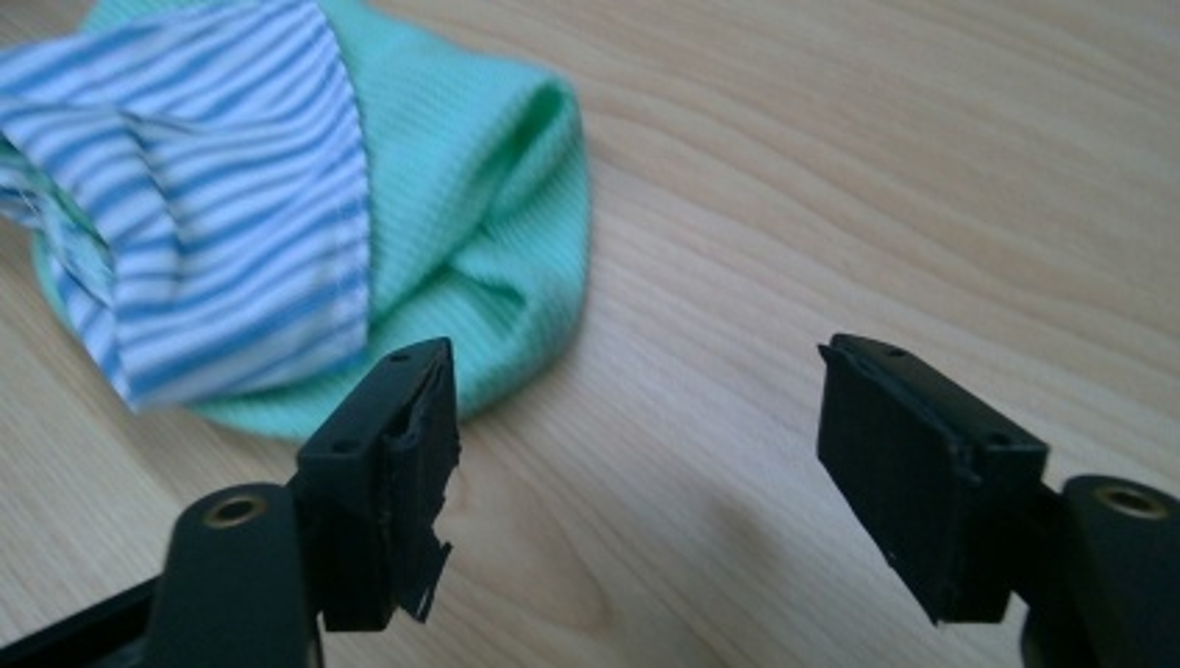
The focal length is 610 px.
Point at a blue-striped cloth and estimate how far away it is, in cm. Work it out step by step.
Location: (182, 148)
Edges: (38, 230), (364, 176)
Size in pixels = √((364 - 38)² + (230 - 176)²) = 330 px
Physical size ≈ 7.5 cm
Depth = focal length · physical size / size in pixels = 610 · 7.5 / 330 = 13.9 cm
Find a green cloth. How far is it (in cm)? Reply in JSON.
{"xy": [468, 115], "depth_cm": 14.6}
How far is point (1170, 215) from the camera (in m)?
0.160
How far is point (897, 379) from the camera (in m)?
0.079
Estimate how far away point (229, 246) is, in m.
0.137
